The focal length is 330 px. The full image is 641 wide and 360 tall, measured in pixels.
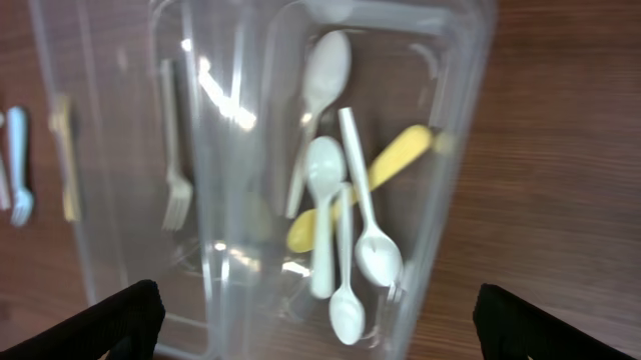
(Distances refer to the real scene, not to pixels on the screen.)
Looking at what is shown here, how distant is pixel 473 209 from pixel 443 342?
5.30 inches

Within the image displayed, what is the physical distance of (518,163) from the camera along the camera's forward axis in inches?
9.82

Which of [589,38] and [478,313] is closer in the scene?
[478,313]

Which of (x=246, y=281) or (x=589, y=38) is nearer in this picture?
(x=589, y=38)

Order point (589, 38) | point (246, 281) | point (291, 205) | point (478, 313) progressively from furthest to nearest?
point (246, 281) > point (291, 205) > point (589, 38) > point (478, 313)

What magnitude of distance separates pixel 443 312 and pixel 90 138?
0.42 metres

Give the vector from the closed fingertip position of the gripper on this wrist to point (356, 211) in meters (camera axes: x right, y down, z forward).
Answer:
(0.035, -0.005, 0.201)

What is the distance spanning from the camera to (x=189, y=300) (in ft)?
1.26

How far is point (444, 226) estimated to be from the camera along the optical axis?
0.911 ft

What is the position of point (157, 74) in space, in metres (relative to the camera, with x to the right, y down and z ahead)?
(-0.160, -0.105, 0.323)

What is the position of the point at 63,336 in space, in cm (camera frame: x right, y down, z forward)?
(-4.8, 3.0, 6.1)

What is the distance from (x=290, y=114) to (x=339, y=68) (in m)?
0.06

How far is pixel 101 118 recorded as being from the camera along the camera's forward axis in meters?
0.36

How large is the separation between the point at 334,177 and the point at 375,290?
119 mm

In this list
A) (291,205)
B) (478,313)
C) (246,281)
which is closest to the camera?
(478,313)

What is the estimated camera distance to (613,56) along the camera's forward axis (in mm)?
217

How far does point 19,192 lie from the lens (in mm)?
423

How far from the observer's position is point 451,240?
279 millimetres

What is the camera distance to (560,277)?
260 millimetres

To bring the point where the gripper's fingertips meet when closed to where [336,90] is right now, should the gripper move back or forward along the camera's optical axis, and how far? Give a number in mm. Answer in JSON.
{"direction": "forward", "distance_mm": 172}

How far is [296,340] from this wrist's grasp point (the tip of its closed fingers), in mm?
295

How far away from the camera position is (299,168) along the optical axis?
301 millimetres

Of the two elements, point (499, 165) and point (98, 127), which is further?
point (98, 127)

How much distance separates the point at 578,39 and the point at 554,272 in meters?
0.18

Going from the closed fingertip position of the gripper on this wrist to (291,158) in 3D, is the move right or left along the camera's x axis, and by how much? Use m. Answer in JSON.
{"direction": "left", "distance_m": 0.023}

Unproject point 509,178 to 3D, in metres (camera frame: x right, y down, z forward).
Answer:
(0.151, 0.000, 0.254)

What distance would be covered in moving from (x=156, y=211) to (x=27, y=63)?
227 mm
